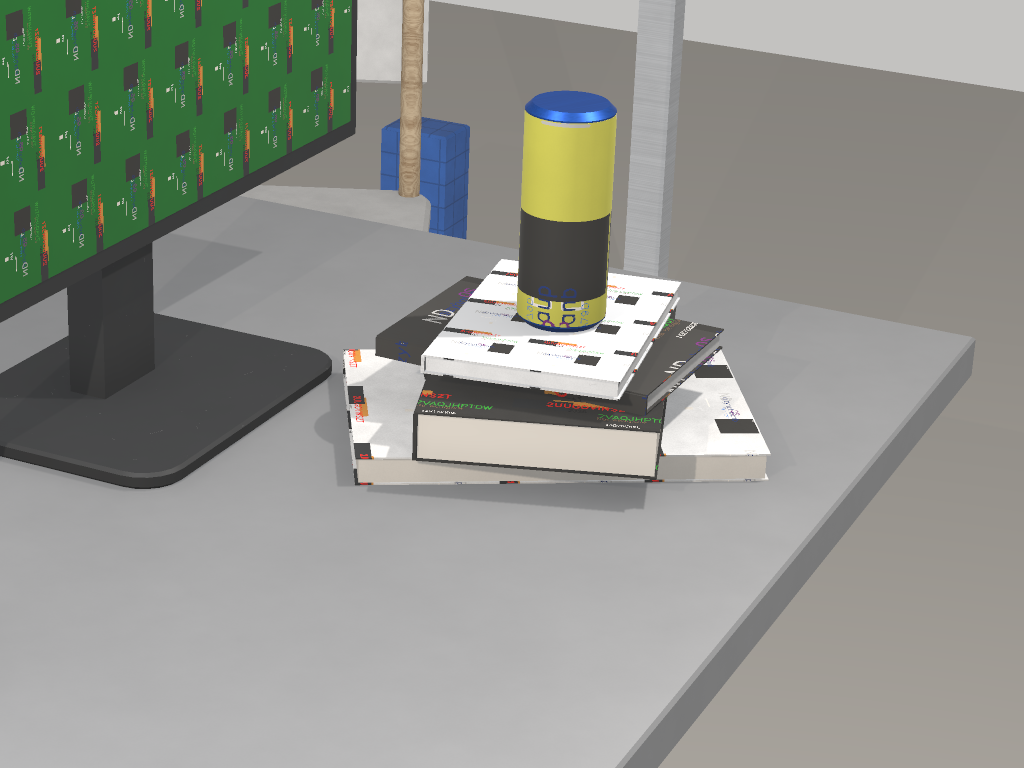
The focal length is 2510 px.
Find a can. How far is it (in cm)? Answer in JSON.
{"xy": [566, 210], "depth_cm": 144.3}
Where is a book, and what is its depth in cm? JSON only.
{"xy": [549, 356], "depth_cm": 144.2}
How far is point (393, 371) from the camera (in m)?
1.55
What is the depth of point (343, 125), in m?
1.71
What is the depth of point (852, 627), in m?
3.24
